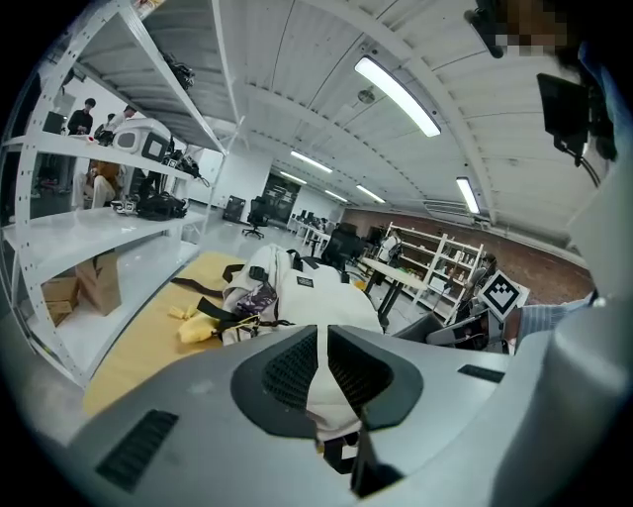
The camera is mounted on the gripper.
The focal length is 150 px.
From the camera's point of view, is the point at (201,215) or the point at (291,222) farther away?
point at (291,222)
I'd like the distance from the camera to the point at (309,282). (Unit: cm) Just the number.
38
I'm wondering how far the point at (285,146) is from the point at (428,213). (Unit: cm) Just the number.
485
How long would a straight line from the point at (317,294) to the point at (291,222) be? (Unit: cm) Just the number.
527
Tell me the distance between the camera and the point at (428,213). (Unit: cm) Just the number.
399
